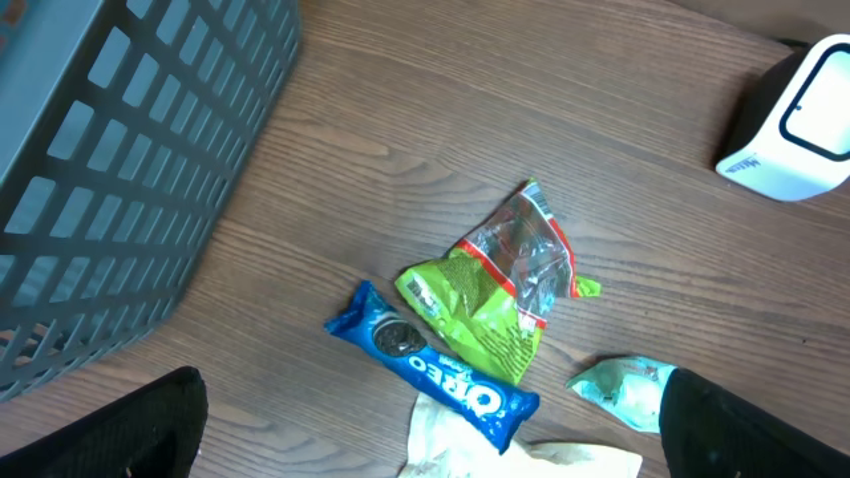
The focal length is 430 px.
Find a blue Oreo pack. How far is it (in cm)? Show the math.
Position in the image: (494, 405)
Endpoints: (351, 305), (519, 424)
Size in the image = sqrt((519 - 351)^2 + (424 - 305)^2) = 206 px
Actual size: about 18.2 cm
Depth = focal length * actual size / size in the image = 430 * 18.2 / 206 = 38.0 cm
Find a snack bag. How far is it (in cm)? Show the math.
Position in the image: (482, 292)
Endpoints: (444, 339), (569, 248)
Size in the image = sqrt((569 - 444)^2 + (339 - 248)^2) = 155 px
Actual size: about 13.8 cm
Depth = focal length * actual size / size in the image = 430 * 13.8 / 155 = 38.3 cm
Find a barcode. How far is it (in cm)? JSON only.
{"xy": [533, 191], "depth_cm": 40.0}
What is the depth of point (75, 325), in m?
0.247
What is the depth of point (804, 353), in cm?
42.4
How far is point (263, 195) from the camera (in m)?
0.418
